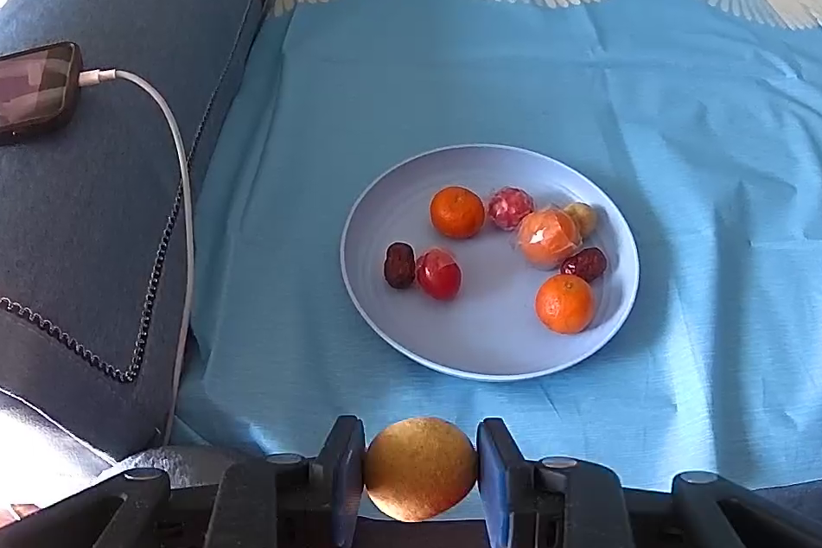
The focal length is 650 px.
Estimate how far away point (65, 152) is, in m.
0.317
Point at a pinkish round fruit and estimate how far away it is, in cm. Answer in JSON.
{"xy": [510, 208], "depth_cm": 44.3}
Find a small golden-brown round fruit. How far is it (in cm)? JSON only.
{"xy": [419, 469], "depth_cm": 13.1}
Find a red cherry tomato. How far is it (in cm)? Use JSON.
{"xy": [440, 273], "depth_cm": 40.9}
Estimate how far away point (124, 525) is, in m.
0.077
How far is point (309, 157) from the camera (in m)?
0.496
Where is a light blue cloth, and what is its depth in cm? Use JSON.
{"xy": [745, 182], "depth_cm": 48.8}
